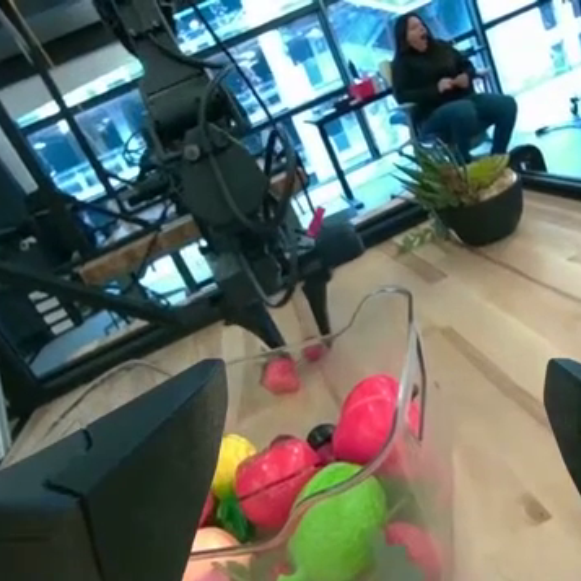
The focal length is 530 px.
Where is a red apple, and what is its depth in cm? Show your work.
Location: (275, 472)
Edges: (248, 518), (294, 438)
Span in pixels = √((294 - 248)² + (518 - 438)²) = 92 px
Real span ≈ 5.1 cm
Distance = focal length · real span / span in pixels = 530 · 5.1 / 92 = 29.4 cm
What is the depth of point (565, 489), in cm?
28.0
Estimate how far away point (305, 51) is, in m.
3.645
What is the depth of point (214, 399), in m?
0.091
